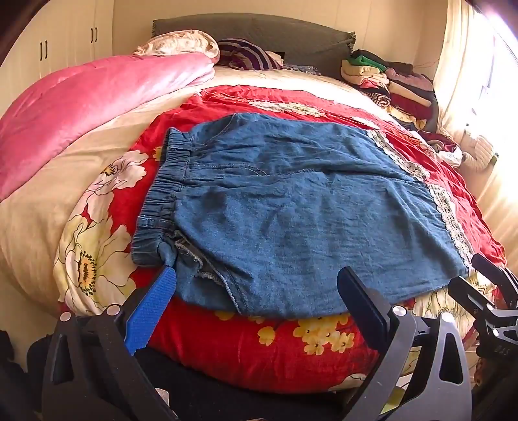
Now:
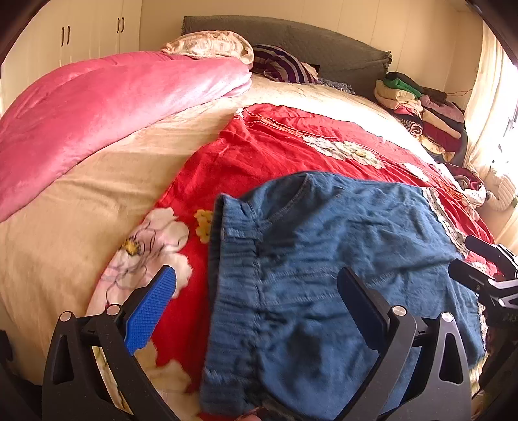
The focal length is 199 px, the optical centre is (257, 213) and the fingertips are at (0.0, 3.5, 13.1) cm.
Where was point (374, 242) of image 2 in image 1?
[294, 152]
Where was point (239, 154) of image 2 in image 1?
[189, 113]
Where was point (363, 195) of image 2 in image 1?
[287, 125]
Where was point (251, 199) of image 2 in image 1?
[190, 130]
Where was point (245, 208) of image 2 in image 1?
[185, 134]
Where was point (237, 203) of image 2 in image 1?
[180, 132]
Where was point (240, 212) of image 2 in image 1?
[181, 136]
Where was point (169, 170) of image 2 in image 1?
[139, 132]
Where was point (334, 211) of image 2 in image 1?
[253, 131]
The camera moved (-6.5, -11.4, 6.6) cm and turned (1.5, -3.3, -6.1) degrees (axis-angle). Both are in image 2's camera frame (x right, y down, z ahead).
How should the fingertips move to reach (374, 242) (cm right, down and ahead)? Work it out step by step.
In image 1: (294, 152)
Lens distortion: too large to triangulate
Depth by eye ≈ 21.8 cm
Right of the camera ≈ 14.8 cm
Down from the camera ≈ 3.6 cm
Offset = (right, down, depth) - fingertips = (14.8, 3.6, 21.8) - (0.0, 3.5, 13.1) = (14.8, 0.1, 8.7) cm
Would closing now pinch that exact spot? no
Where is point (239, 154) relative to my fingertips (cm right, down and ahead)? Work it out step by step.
In image 1: (189, 113)
Lens distortion: too large to triangulate
Depth by eye ≈ 28.5 cm
Right of the camera ≈ -2.7 cm
Down from the camera ≈ -8.7 cm
Offset = (right, down, depth) - fingertips = (-2.7, -8.7, 28.5) - (0.0, 3.5, 13.1) = (-2.7, -12.2, 15.4) cm
Would closing now pinch that exact spot? no
